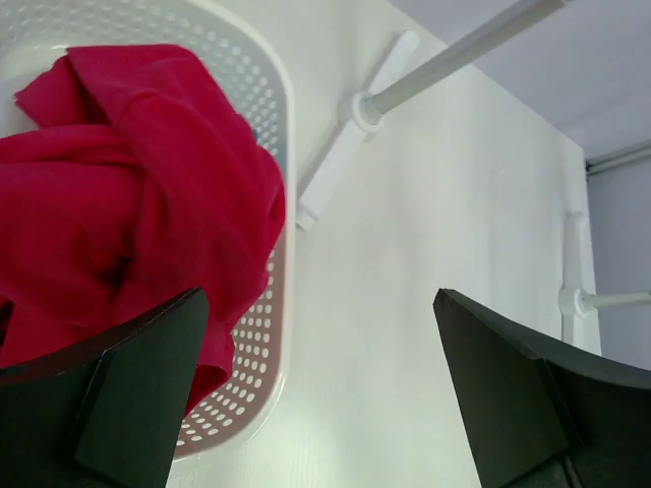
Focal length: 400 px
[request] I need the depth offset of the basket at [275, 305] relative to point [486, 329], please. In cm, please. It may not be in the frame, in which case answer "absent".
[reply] 21.2 cm
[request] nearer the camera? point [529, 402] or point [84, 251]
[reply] point [529, 402]
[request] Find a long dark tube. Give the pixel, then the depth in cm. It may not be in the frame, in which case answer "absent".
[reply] absent
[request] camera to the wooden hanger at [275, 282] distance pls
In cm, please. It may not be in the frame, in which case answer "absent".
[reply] absent
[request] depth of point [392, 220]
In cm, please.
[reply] 51.3 cm
